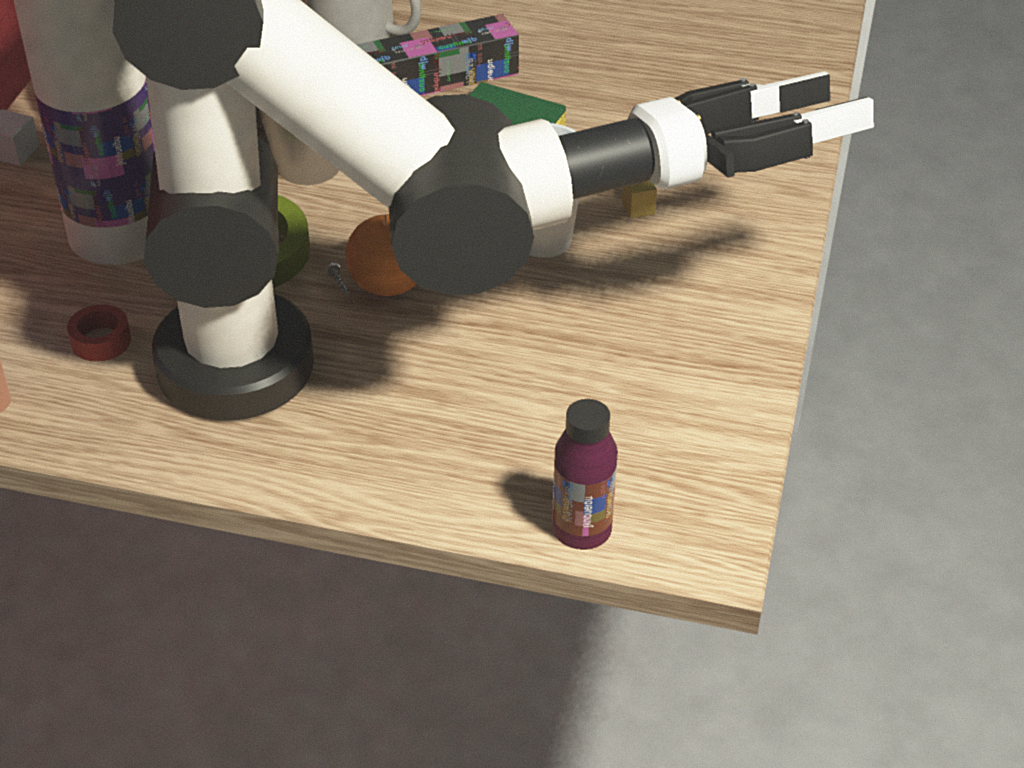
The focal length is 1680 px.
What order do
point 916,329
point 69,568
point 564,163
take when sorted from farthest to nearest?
point 916,329
point 69,568
point 564,163

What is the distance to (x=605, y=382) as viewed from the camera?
1.320 m

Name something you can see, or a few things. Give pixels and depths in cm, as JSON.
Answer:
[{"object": "block", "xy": [640, 199], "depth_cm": 145.3}, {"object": "box", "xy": [450, 54], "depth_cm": 157.9}]

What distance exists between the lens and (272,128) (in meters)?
1.455

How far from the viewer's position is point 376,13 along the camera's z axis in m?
1.616

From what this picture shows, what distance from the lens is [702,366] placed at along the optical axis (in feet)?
4.375

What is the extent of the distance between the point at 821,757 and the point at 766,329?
0.775 metres

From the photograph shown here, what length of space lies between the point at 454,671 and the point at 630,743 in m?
0.232

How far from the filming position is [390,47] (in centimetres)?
157.7

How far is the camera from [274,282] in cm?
139.5

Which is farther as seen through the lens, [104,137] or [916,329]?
[916,329]

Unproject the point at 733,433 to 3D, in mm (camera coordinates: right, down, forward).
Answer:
(169, 38, 1281)

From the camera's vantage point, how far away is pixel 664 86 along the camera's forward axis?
161.3 cm

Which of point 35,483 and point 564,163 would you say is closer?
point 564,163

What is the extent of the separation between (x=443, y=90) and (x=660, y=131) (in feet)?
1.657

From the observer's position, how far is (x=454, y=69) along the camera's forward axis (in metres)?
1.592

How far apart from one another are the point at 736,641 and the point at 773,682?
73 mm

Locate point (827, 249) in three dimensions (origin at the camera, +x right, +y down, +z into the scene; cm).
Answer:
(39.6, -16.9, 210.7)
